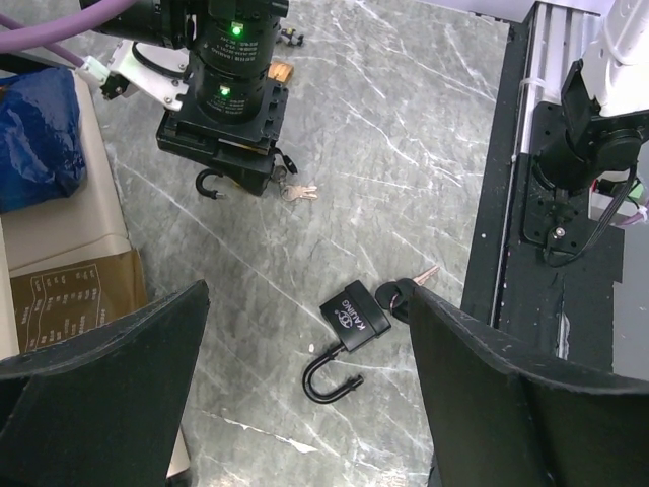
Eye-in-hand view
Report the depth value at the surface at (194, 155). Report lengths in centimetres. Tell me briefly. Estimated at 34.9 centimetres.
What is the depth value of the surface at (20, 59)? Report lengths in centimetres. Tell me briefly. It's 43.7 centimetres away.
Check whether the distance from the camera to the surface at (355, 442) exceeds 70 centimetres. No.
Checking: how far is the surface at (455, 56) from my camera right now? Report lengths in centimetres. Tell me briefly. 53.4 centimetres from the camera.
How much distance lies between the surface at (305, 273) and the surface at (455, 56), point to point? Report lengths in centimetres. Tell me briefly. About 36.7 centimetres apart.
If I'm looking through this camera, how far away is the surface at (82, 288)? Report lengths in centimetres. Tell me briefly. Depth: 36.2 centimetres.
